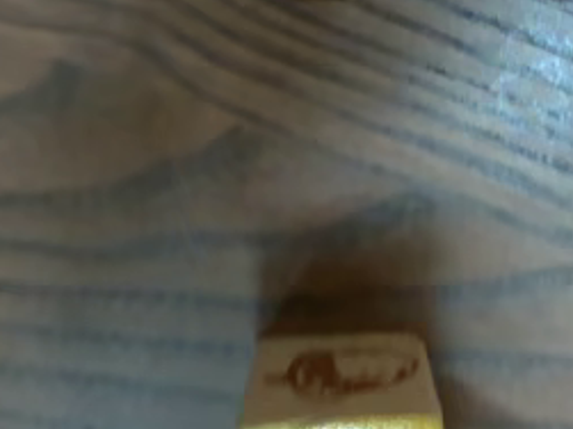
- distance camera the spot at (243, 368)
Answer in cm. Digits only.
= 13.6
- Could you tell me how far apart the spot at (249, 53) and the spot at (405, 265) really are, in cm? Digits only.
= 4.4
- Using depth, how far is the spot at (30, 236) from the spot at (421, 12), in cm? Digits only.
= 7.7
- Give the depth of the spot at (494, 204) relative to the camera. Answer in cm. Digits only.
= 12.5
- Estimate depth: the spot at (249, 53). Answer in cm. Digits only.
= 12.3
